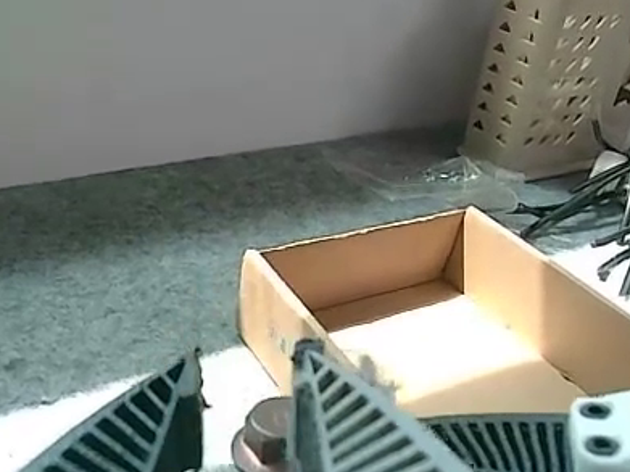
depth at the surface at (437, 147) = 64.6 cm
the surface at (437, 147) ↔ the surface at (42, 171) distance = 33.5 cm
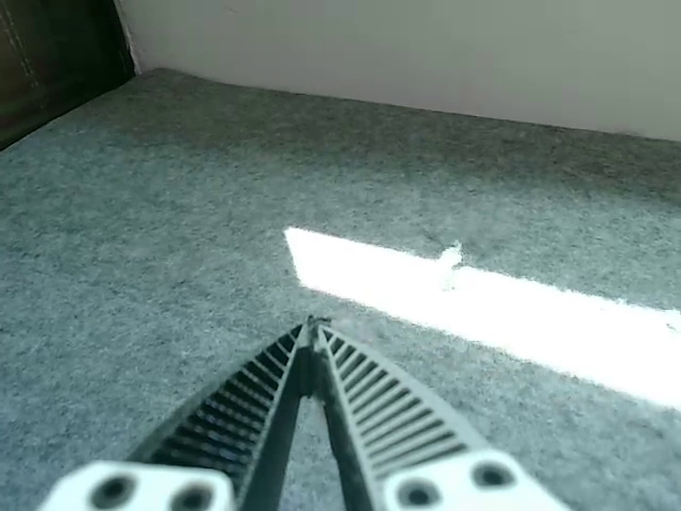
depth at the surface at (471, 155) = 39.3 cm
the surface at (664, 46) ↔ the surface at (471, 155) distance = 15.8 cm
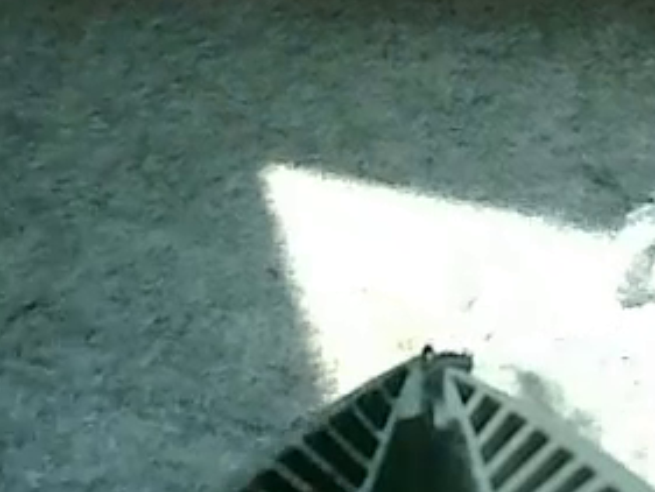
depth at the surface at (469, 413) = 12.1 cm
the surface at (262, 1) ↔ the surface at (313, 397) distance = 19.4 cm
